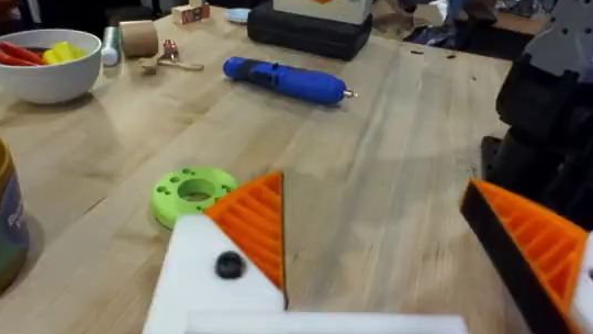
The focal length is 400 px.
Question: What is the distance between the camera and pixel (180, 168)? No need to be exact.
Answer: 429 mm or so.

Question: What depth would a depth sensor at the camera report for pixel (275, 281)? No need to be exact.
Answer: Roughly 131 mm from the viewpoint.

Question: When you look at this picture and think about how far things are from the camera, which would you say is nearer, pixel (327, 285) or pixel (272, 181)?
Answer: Pixel (272, 181) sits closer.

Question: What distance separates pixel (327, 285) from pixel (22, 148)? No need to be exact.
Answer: Estimated: 394 mm.

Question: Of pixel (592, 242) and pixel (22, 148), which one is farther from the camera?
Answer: I think pixel (22, 148).

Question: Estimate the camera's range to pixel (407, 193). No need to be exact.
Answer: Estimated at 466 mm.

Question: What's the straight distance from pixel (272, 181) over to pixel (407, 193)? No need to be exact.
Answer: approx 322 mm

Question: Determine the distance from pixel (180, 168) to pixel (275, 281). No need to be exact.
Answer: The distance is about 323 mm.

